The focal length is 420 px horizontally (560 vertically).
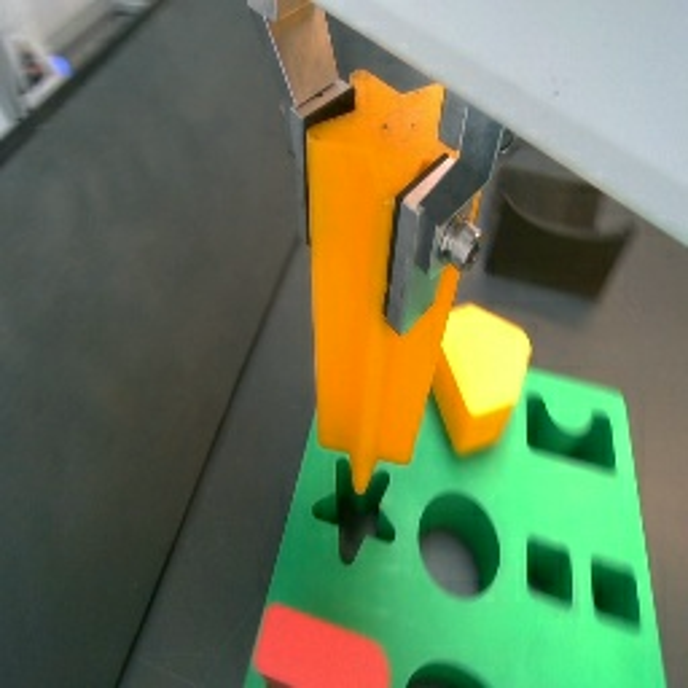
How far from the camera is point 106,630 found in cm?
27.7

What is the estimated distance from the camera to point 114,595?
284mm

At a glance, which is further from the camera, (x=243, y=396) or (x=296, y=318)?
(x=296, y=318)

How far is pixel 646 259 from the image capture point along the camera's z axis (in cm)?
46.5

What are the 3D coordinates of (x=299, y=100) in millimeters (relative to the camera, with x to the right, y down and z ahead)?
(-11, -56, 126)

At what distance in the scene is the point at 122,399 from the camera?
30.9cm

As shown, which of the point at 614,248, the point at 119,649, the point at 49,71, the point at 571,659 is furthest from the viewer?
the point at 49,71

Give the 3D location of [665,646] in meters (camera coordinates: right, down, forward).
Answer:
(0.226, 0.154, 0.287)

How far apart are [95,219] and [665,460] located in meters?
0.484

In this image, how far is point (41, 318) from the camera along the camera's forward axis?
0.281 meters

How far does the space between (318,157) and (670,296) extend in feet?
1.560

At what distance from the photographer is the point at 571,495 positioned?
286 millimetres

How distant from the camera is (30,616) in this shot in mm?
250

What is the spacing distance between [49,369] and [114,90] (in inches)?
7.29

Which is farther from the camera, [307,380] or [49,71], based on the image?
[49,71]

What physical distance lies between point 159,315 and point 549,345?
1.179ft

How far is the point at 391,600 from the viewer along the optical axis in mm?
256

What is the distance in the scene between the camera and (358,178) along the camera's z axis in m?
0.123

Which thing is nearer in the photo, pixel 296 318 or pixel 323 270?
pixel 323 270

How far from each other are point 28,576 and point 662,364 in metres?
0.527

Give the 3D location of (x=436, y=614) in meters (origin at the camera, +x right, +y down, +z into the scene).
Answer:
(0.061, 0.121, 0.252)

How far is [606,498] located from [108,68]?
45.5 centimetres

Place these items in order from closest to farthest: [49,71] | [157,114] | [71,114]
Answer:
[71,114] < [157,114] < [49,71]
